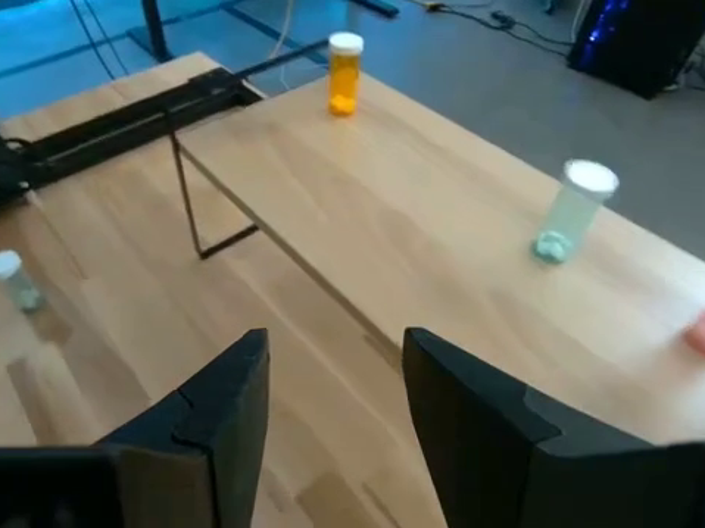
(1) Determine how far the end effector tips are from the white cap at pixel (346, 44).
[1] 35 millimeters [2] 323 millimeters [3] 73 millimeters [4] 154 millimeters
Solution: 2
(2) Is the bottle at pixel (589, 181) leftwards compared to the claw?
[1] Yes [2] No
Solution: 2
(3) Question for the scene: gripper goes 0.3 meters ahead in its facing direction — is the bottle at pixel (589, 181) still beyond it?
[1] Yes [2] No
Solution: 2
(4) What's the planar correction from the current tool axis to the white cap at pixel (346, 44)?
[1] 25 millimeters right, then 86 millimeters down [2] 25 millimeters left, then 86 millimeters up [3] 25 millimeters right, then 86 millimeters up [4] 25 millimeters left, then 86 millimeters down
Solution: 3
